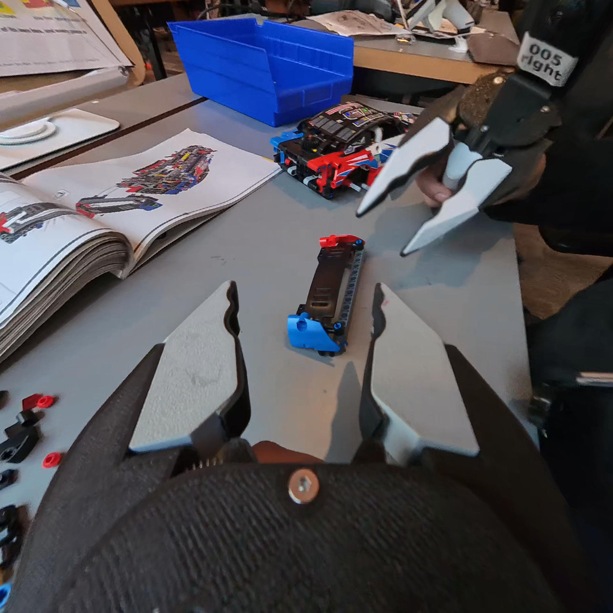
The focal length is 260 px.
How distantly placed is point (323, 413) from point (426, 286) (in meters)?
0.155

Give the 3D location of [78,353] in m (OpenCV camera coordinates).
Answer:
(-0.165, 0.034, 0.186)

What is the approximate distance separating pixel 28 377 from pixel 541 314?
59.52 inches

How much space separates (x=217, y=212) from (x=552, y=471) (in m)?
0.356

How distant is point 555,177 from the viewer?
0.264 meters

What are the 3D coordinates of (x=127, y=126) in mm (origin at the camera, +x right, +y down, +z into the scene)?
(-303, -305, 436)

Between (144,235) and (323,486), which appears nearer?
(323,486)

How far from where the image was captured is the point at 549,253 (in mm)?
1339

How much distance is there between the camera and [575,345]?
190mm

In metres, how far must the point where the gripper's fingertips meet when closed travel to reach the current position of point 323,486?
0.114

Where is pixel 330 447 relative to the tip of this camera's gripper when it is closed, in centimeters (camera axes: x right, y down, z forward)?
(1.5, 10.1, 0.5)

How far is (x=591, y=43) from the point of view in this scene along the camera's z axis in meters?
0.153

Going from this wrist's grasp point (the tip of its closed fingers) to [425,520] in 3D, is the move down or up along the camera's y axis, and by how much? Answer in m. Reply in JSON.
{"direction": "down", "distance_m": 0.053}

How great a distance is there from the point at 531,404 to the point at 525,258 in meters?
1.511

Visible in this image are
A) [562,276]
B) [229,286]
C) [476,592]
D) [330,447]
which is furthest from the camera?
[562,276]

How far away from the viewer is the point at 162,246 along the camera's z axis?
25.2 centimetres

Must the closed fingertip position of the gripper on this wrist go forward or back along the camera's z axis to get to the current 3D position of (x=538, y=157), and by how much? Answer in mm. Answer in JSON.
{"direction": "forward", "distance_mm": 44}

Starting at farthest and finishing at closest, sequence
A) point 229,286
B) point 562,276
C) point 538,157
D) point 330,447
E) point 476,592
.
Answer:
point 562,276, point 538,157, point 330,447, point 229,286, point 476,592

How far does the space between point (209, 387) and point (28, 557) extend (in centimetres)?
4.1

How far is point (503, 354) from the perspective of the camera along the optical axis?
0.666ft

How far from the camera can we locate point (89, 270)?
0.658 feet

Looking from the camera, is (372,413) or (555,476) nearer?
(372,413)

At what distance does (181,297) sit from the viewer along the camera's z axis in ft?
0.728

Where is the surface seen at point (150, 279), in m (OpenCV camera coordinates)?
(-0.141, -0.024, 0.232)

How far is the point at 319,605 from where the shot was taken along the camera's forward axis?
0.122 feet

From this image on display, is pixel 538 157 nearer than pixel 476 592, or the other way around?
pixel 476 592

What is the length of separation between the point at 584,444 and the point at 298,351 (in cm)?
18.2
